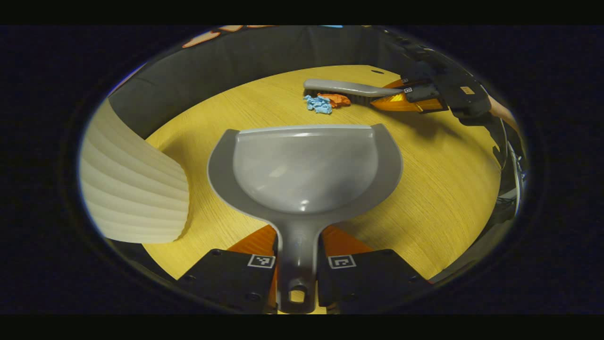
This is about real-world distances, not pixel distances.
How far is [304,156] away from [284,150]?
2.7 centimetres

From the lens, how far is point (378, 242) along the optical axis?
131 millimetres

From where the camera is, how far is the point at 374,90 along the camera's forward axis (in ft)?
0.72

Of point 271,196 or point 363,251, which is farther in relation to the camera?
point 271,196

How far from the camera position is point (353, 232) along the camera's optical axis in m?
0.14

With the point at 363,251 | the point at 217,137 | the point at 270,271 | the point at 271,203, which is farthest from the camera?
the point at 217,137

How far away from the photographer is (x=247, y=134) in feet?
0.66

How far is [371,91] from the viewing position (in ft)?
0.72

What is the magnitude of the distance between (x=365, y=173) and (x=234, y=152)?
0.17 meters

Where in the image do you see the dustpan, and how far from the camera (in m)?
[305,170], 0.177 m

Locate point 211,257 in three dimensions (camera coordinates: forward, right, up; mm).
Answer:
(64, -53, -57)

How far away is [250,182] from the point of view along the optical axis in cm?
17.2

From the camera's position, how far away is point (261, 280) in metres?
0.05

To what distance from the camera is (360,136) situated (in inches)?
7.31

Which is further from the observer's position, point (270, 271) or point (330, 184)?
point (330, 184)

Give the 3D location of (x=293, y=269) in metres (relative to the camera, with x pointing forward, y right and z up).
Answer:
(0.086, -0.006, -0.077)

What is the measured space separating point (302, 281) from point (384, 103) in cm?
30.9
